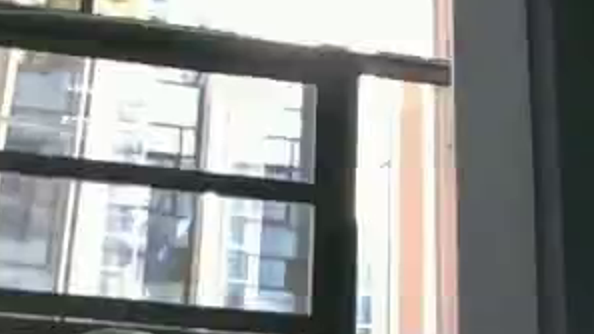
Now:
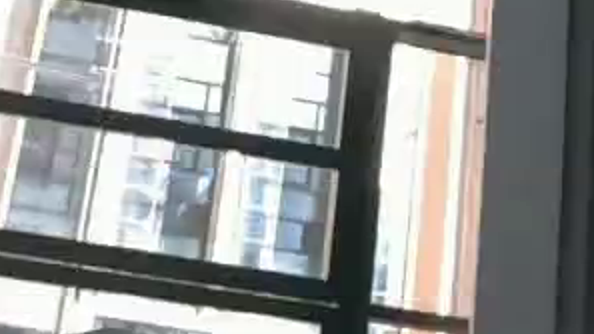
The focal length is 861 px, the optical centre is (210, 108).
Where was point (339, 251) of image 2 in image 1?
[320, 285]
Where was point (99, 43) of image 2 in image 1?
[68, 93]
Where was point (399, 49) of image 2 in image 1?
[365, 80]
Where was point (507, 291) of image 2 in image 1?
[489, 313]
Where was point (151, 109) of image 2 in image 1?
[125, 156]
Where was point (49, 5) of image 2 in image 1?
[15, 58]
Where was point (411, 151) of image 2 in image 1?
[384, 180]
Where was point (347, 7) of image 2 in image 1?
[312, 42]
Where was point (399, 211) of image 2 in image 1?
[377, 241]
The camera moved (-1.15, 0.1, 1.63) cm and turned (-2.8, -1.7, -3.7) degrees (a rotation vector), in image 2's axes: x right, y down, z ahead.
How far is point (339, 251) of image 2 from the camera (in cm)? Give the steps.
In image 1: (320, 285)
Lens distortion: small
With the camera's turn undone = (320, 285) rotated by (2.8, 1.7, 3.7) degrees = (335, 250)
Parallax in x = 335 - 339 = -4 px, too small to triangulate
Depth ≈ 277.6 cm
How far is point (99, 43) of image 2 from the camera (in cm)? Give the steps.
In image 1: (68, 93)
Lens distortion: small
With the camera's turn undone = (68, 93) rotated by (2.8, 1.7, 3.7) degrees = (96, 43)
Parallax in x = 96 - 99 = -3 px, too small to triangulate
Depth ≈ 279.0 cm
